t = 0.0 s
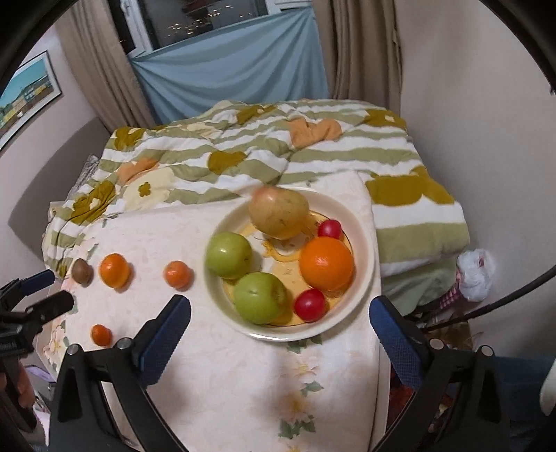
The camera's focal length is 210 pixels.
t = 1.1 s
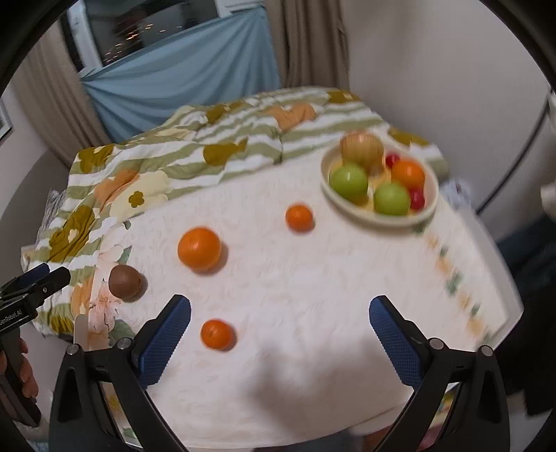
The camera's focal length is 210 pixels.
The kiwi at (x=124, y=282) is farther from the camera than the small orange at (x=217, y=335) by 4.3 cm.
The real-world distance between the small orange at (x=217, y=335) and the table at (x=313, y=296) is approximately 11.6 cm.
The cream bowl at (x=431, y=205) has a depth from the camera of 24.5 cm.
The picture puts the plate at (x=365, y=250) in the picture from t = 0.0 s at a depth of 22.0 cm.
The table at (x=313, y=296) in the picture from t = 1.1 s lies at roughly 23.9 cm from the camera.
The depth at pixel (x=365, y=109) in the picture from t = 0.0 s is 82.8 cm.
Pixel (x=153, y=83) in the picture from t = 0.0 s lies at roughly 106.8 cm from the camera.
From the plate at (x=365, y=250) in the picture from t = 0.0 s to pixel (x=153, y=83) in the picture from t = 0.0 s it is 176.3 cm.
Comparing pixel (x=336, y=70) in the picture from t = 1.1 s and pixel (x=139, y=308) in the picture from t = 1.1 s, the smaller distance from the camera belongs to pixel (x=139, y=308) in the picture from t = 1.1 s.
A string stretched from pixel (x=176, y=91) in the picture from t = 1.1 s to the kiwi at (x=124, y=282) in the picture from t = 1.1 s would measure 141.9 cm.
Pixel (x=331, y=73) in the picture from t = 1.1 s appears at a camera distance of 110.2 cm.
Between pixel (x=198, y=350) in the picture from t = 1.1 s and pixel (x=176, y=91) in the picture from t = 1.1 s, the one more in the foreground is pixel (x=198, y=350) in the picture from t = 1.1 s.
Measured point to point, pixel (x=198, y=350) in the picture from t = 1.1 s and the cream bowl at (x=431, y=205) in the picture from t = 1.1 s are 36.1 cm apart.
